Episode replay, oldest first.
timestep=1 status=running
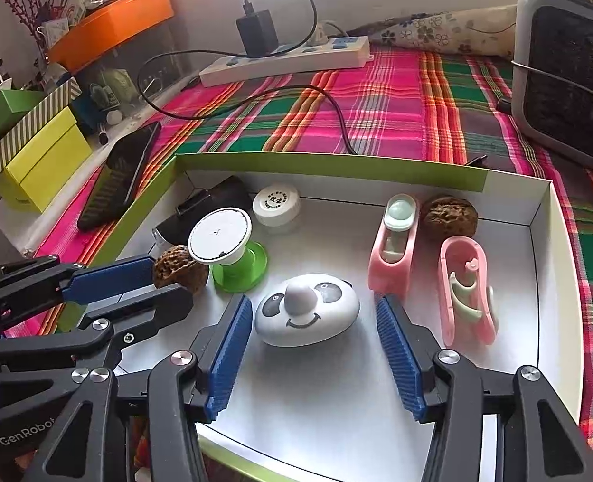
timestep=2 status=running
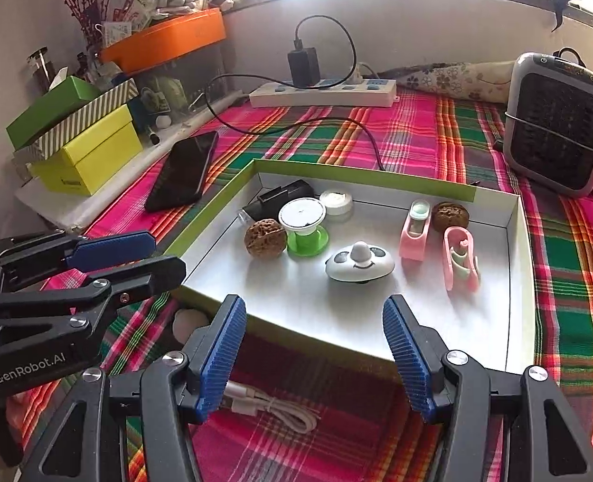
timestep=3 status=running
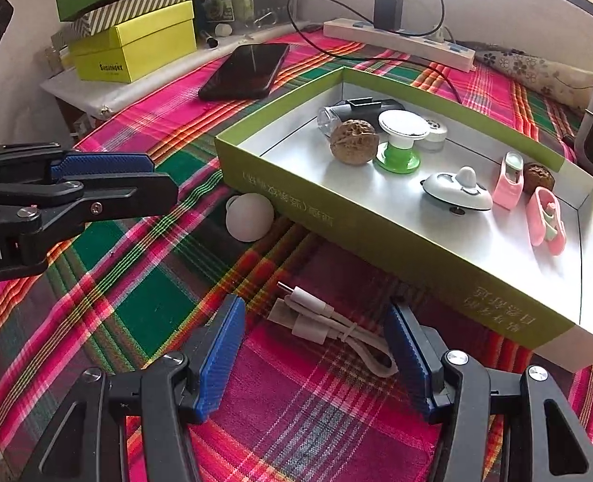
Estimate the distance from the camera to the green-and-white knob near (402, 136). 0.157m
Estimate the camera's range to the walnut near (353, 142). 0.170m
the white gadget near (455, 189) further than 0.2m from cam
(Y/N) N
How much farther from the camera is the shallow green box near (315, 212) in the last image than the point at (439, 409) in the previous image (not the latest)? 0.079m
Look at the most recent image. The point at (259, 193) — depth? 0.161m
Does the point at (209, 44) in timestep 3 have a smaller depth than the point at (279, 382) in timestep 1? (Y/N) N
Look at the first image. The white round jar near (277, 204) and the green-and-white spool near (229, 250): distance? 0.044m
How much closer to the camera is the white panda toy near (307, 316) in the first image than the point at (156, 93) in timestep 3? 0.185m
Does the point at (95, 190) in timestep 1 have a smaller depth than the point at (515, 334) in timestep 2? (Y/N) N
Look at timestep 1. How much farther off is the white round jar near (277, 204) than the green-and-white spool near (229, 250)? 0.030m
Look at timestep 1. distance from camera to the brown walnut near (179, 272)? 0.140m
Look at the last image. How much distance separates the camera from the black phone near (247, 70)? 0.285m
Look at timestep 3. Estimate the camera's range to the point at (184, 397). 0.067m
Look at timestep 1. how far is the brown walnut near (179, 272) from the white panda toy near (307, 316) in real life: 0.071m
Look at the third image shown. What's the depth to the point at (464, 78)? 0.305m
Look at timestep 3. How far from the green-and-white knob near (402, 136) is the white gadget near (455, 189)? 0.045m
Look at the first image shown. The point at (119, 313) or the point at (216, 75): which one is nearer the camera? the point at (119, 313)
